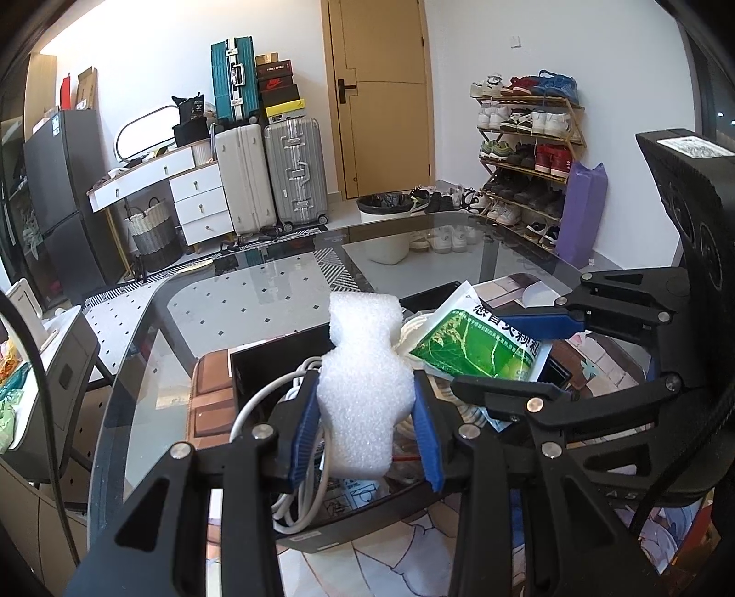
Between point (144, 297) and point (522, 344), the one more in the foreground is point (522, 344).
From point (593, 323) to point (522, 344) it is 4.5 cm.
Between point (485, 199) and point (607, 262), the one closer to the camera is point (607, 262).
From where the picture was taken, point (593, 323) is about 11.9 cm away.
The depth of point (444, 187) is 227.1 cm.
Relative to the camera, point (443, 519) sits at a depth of 13.5 cm.
